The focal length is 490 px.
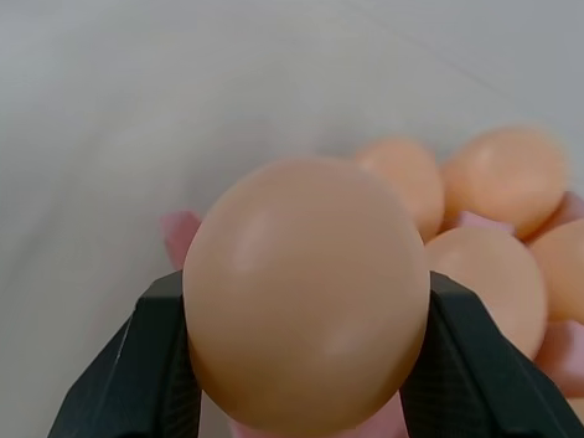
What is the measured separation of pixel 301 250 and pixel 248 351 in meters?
0.017

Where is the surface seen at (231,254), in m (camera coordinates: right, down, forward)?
(-0.009, 0.005, 0.073)

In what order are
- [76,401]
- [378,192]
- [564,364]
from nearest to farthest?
[76,401], [378,192], [564,364]

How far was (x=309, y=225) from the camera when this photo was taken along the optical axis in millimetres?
73

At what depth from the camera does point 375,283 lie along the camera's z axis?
0.072 meters

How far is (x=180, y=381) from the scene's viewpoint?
0.213ft

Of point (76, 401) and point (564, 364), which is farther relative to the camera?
point (564, 364)

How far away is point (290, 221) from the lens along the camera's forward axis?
0.241 feet

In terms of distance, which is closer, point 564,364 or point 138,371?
point 138,371

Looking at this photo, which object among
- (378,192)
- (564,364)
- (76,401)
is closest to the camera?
(76,401)

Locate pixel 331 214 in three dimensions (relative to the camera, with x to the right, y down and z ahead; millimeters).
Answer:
(6, -1, 75)

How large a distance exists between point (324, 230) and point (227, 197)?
1.8 centimetres

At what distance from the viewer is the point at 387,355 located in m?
0.071

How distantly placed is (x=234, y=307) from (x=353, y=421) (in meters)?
0.025

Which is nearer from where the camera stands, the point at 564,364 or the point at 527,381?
the point at 527,381

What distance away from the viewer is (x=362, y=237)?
0.074m

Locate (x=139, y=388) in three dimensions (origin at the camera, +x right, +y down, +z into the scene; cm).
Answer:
(-1.9, 2.1, 6.0)

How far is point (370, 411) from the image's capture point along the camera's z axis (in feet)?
0.239

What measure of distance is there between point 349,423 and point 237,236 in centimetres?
3.3

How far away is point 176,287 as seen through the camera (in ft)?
0.261

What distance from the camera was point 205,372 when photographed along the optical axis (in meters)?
0.073

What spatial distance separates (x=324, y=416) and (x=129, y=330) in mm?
31
